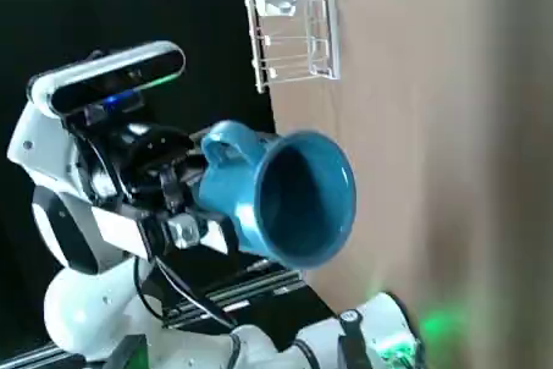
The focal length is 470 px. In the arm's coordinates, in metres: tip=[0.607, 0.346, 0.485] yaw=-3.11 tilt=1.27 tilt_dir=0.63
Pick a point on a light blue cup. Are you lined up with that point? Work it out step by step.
Light blue cup: pixel (286, 188)
Where the gripper would land if lowered straight down: right of the image
Offset right in the image ≈ -0.136 m
Offset up in the image ≈ -0.059 m
Image right, in the arm's axes = (cos(yaw), sin(yaw)) = (cos(-3.11), sin(-3.11)) = (-1.000, -0.032)
Image up, in the arm's axes = (-sin(yaw), cos(yaw)) = (0.032, -1.000)
Move = offset right × image right + offset up × image up = -0.136 × (-1.000, -0.032) + (-0.059) × (0.032, -1.000) = (0.134, 0.063) m
Target = tip + move = (0.607, 0.346) + (0.134, 0.063) = (0.741, 0.409) m
Distance to move = √(0.134² + 0.063²) = 0.148 m
Lined up (within 0.02 m)? 0.148 ≥ 0.02, so no
